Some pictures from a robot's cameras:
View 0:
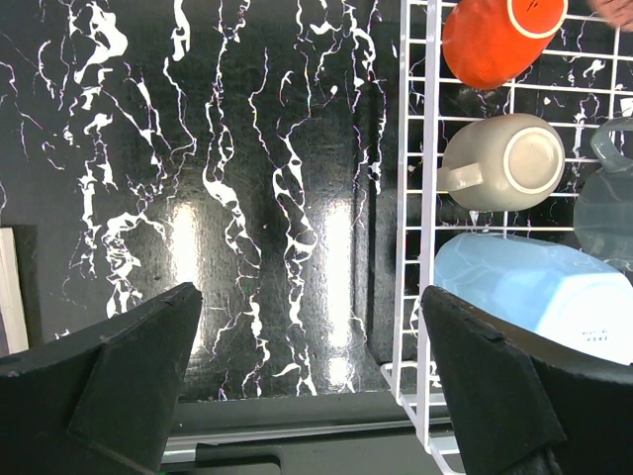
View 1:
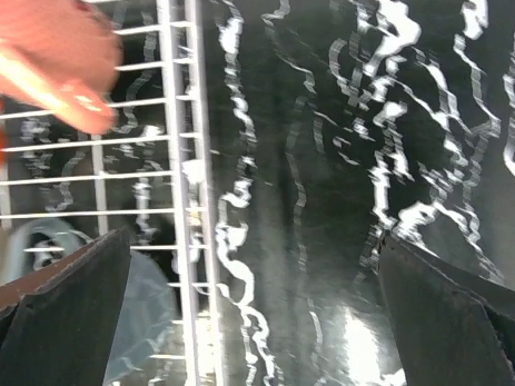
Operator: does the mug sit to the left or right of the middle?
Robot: Left.
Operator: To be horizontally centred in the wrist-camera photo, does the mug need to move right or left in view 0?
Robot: Left.
